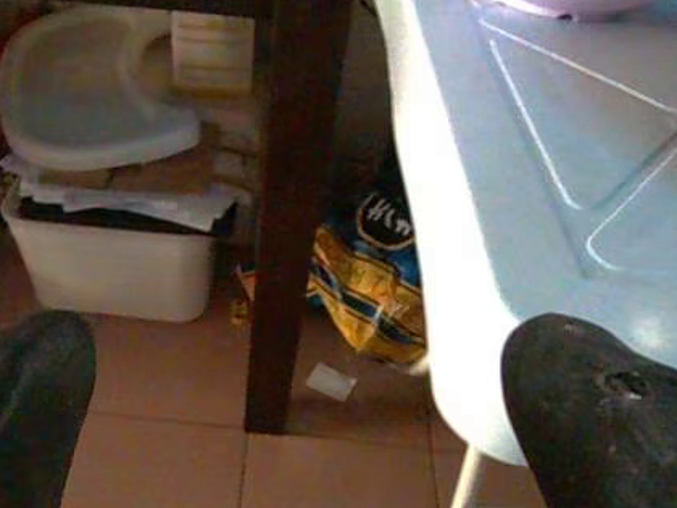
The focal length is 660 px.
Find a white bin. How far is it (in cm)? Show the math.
Pixel: (116, 271)
Edges: (16, 241), (209, 293)
Span in the image = √((209 - 16)² + (293 - 241)²) = 200 px
True span ≈ 30.2 cm
Depth = focal length · true span / span in the image = 660 · 30.2 / 200 = 99.7 cm
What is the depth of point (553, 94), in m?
0.247
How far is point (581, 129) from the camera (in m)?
0.228
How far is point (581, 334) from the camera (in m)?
0.090
